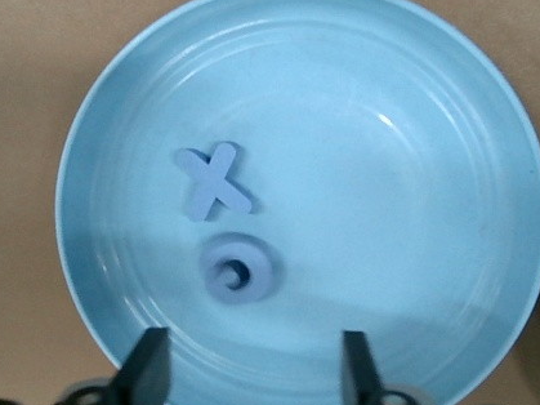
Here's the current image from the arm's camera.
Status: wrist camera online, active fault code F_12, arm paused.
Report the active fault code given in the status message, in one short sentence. The active fault code is F_12.
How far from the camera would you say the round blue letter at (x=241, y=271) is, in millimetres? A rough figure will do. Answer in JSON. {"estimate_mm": 226}
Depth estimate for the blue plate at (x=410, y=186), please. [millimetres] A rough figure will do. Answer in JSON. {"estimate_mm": 212}
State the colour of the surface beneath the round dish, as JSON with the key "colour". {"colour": "brown"}
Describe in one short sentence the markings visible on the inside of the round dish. The inside of the dish has faint concentric rings and a few shiny highlights.
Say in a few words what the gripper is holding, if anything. Nothing, the gripper is empty.
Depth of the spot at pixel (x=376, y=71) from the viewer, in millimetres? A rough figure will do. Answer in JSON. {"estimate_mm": 197}
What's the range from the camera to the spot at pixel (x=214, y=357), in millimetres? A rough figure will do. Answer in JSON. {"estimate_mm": 239}
